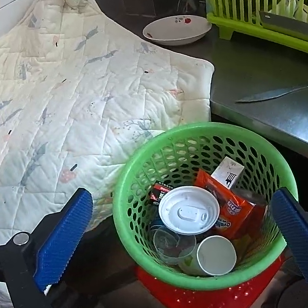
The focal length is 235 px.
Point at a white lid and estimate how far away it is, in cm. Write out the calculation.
Pixel: (188, 209)
Edge pixels: (158, 210), (219, 210)
Apparent size = 219 - 158 = 61 px
Physical size ≈ 9.6 cm
Distance from the camera = focal length × physical size / apparent size = 235 × 9.6 / 61 = 37.0 cm
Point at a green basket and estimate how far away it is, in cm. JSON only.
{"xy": [146, 165], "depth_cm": 39.3}
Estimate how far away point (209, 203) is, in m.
0.365
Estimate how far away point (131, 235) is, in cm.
28.9
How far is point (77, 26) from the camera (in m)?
0.593
